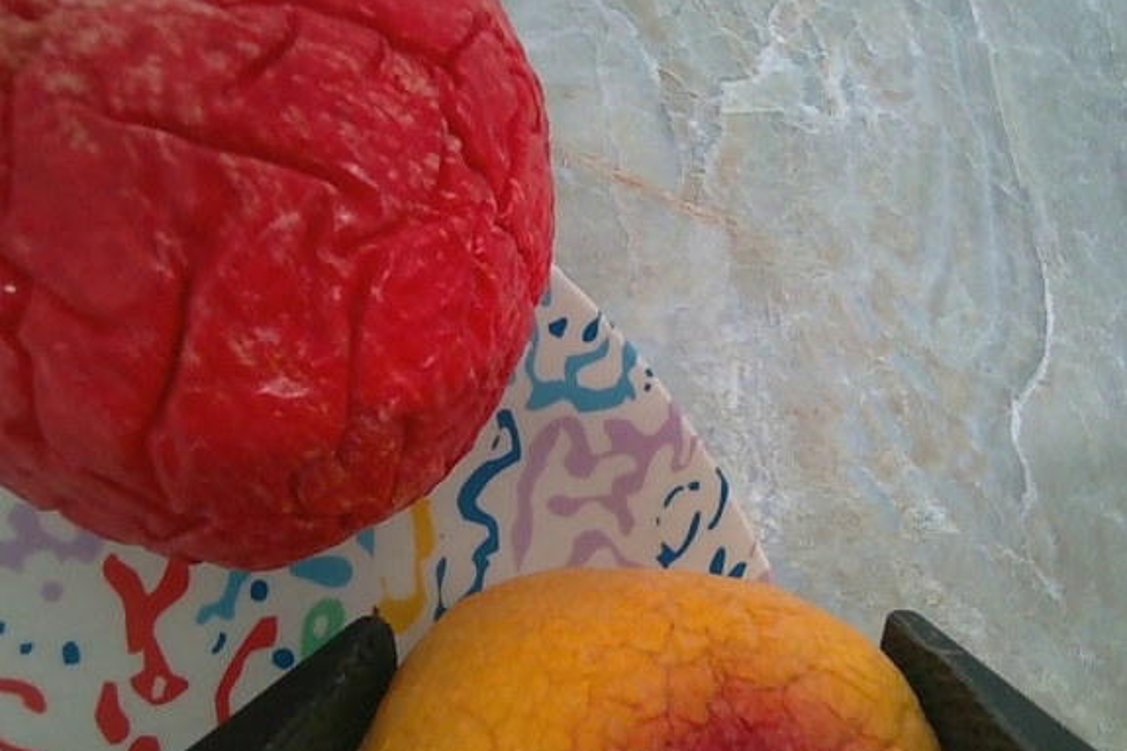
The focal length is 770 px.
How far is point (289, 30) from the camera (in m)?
0.054
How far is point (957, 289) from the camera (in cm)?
18.1
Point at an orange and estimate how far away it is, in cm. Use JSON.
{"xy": [585, 712], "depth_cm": 6.3}
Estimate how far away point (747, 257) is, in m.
0.157
